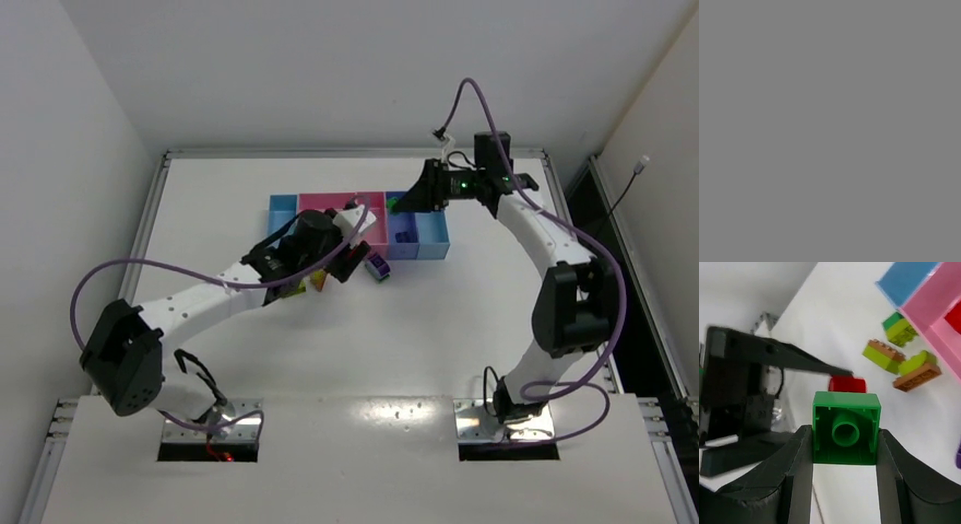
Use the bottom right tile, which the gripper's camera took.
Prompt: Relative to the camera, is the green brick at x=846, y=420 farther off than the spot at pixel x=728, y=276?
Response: no

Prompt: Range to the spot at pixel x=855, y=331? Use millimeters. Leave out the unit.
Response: 554

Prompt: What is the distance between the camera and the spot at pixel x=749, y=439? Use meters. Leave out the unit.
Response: 0.261

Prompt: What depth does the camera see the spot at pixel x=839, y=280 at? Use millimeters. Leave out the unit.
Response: 636

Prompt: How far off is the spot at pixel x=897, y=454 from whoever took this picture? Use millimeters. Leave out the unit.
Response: 102

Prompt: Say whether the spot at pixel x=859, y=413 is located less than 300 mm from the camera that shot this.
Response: yes

